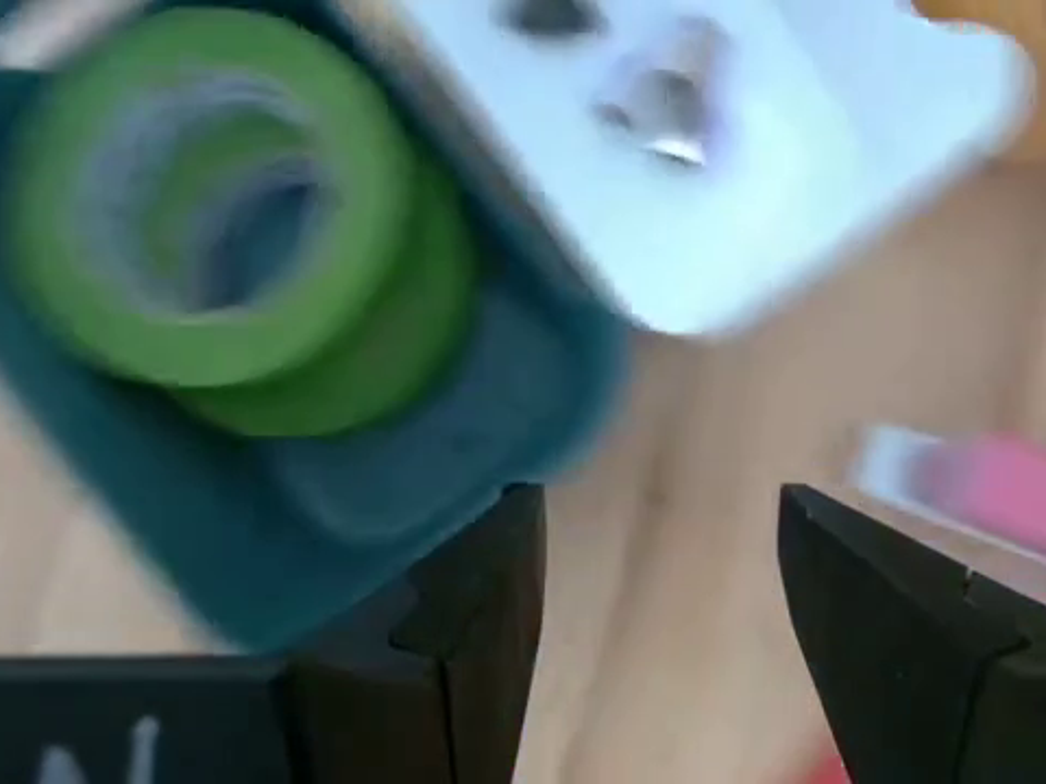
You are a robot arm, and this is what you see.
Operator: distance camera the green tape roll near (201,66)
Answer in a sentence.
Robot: The green tape roll near (201,66) appears at a camera distance of 0.220 m.
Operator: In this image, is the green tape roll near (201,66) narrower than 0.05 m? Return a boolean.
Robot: False
